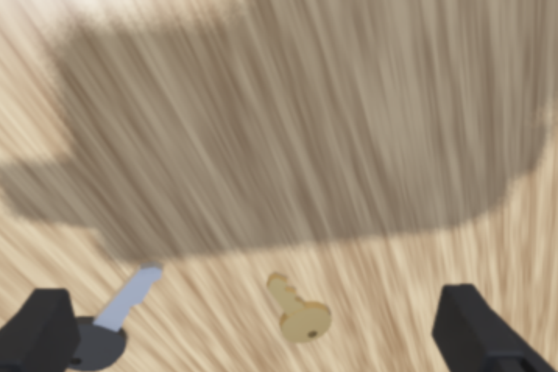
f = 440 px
Q1. Give the two-axis move, ignoring depth, that centers the gripper on the key seen at (x=109, y=322). No need to be exact.
A1. left by 5 centimetres / down by 4 centimetres

Q2. What's the hand-relative offset to the key seen at (x=298, y=313)? No need to be exact.
A2. right by 1 centimetre / down by 5 centimetres / forward by 5 centimetres

